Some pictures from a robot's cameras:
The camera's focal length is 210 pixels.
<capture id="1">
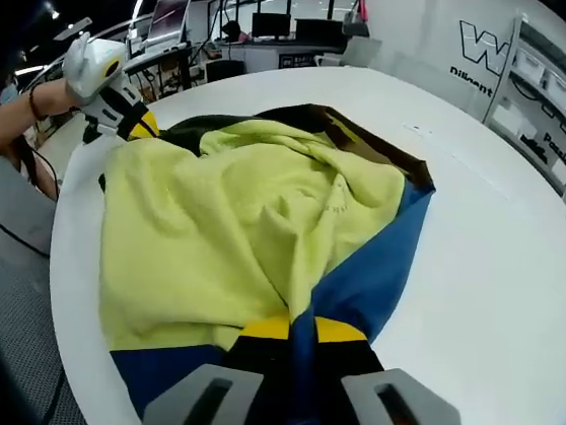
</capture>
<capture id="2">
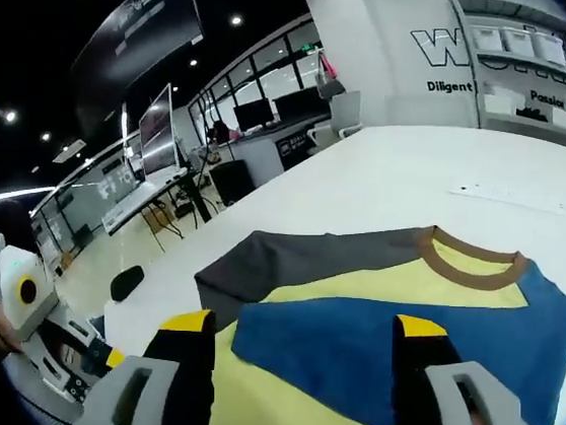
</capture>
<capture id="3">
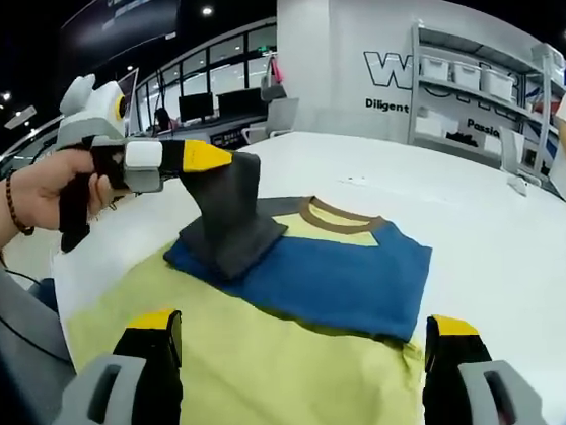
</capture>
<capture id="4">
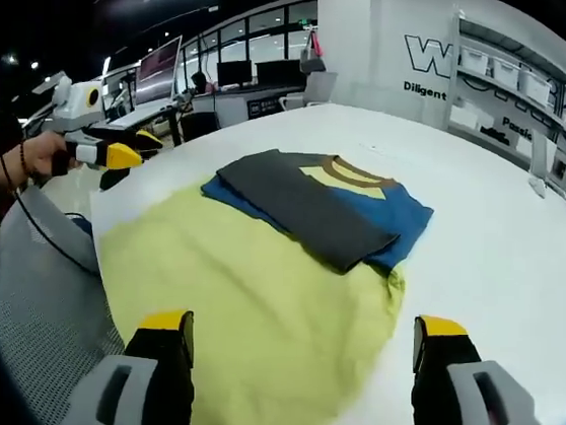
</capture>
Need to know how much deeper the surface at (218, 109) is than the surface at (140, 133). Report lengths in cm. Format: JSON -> {"result_cm": 200.7}
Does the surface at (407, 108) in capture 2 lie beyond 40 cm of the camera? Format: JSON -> {"result": true}
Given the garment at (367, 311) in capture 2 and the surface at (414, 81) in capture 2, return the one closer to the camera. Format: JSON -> {"result": "garment at (367, 311) in capture 2"}
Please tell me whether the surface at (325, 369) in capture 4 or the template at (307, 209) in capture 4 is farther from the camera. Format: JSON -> {"result": "template at (307, 209) in capture 4"}
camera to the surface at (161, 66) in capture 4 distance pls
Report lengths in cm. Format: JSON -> {"result_cm": 53.0}
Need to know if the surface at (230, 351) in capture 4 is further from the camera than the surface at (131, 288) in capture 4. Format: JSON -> {"result": false}
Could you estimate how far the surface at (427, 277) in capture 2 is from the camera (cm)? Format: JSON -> {"result_cm": 17.1}
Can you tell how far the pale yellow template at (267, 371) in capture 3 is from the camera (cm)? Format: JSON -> {"result_cm": 13.5}
